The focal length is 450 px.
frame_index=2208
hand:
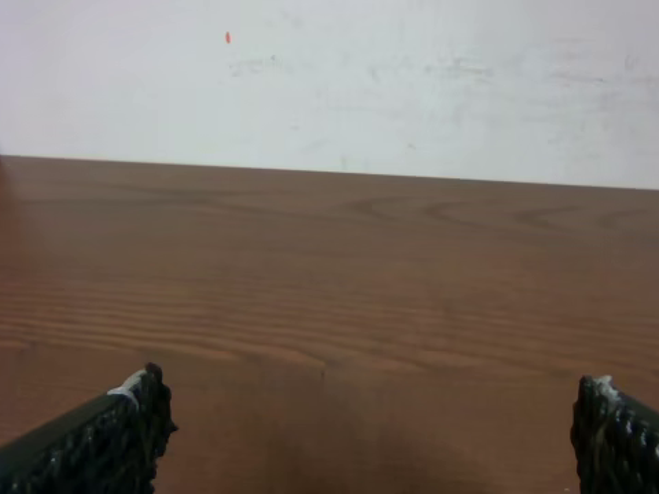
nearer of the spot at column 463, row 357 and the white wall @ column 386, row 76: spot at column 463, row 357
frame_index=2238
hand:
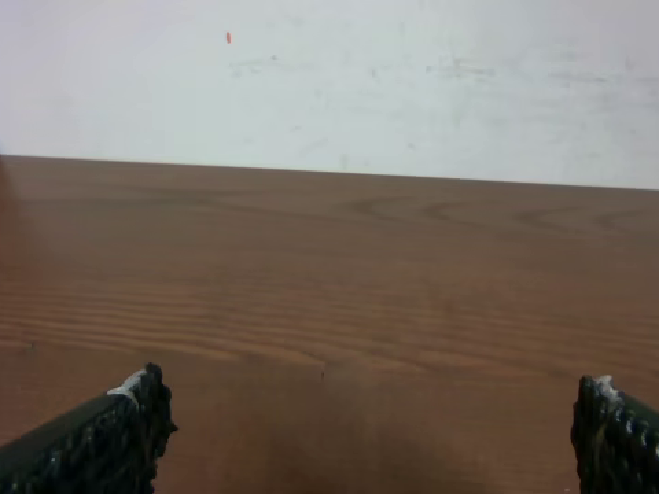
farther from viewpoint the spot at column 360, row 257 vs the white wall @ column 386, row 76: white wall @ column 386, row 76
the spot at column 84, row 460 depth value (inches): 3.1
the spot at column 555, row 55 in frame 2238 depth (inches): 20.1
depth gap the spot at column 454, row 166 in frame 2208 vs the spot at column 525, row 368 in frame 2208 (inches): 11.3
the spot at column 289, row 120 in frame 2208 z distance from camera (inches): 23.6
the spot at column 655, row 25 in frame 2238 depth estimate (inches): 18.8
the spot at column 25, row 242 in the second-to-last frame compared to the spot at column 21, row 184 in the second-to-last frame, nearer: spot at column 25, row 242 in the second-to-last frame
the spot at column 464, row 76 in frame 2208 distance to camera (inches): 21.2
